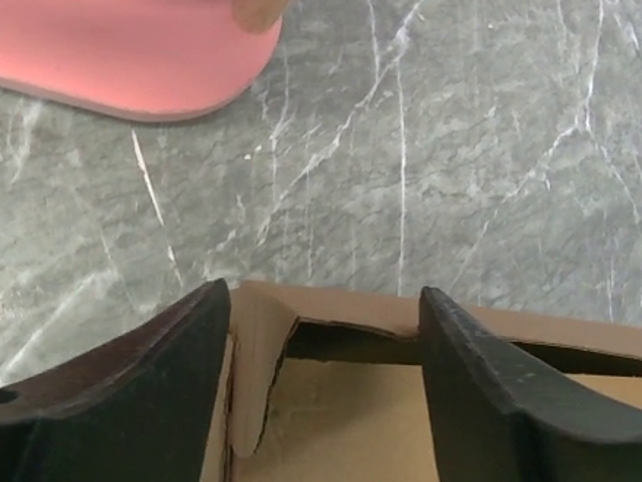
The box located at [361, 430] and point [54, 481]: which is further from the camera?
the box located at [361, 430]
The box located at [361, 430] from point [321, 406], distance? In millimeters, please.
About 18 millimeters, straight-line.
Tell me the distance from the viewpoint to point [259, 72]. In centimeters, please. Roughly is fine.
38 centimeters, roughly.
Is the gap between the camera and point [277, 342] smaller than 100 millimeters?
No.
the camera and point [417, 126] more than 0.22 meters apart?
Yes.
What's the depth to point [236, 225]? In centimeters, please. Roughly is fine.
39 centimeters from the camera.
